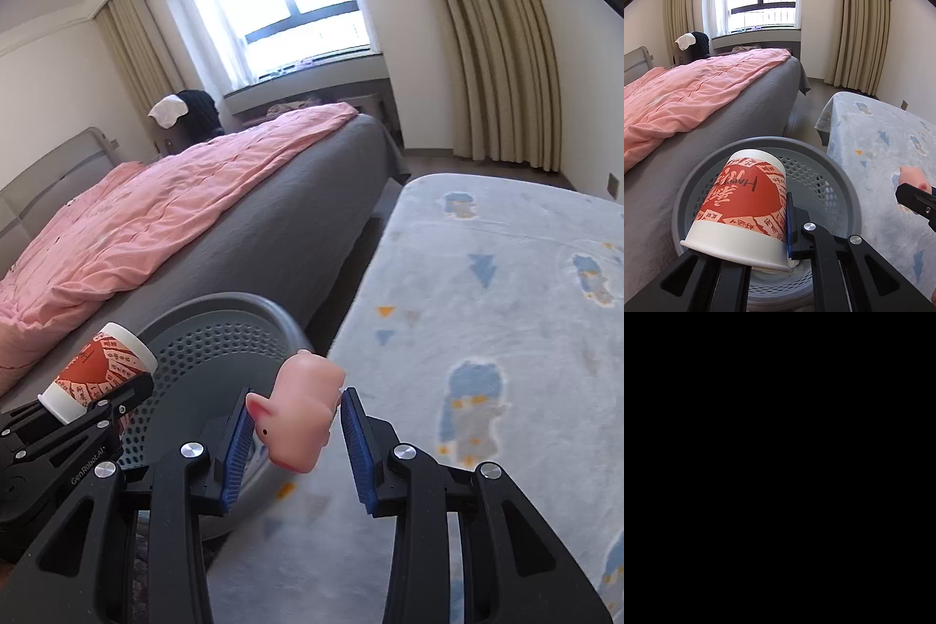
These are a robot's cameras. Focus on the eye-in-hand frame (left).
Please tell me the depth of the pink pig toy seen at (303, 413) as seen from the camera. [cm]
10.0 cm
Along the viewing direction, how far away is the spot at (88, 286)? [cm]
34.0 cm
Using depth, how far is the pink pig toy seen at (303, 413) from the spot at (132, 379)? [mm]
128 mm
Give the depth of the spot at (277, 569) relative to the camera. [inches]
5.3 in
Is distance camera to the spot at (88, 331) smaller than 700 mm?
yes
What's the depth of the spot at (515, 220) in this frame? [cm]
31.5 cm
